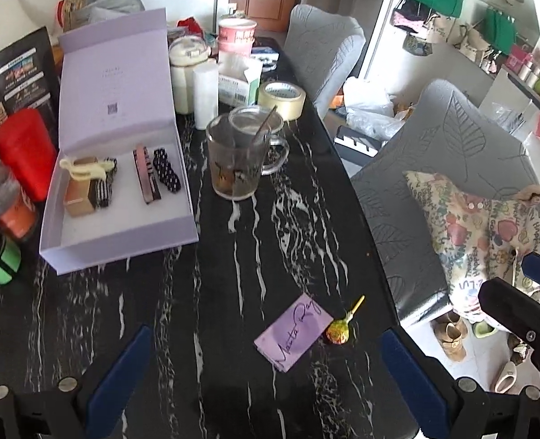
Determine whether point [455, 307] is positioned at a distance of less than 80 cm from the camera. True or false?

true

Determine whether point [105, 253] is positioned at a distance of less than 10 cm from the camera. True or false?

false

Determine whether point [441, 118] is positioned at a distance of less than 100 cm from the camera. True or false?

true

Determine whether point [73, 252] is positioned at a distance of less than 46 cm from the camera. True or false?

true

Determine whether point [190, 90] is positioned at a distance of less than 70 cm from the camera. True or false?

true

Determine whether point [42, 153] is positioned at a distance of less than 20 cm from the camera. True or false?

false

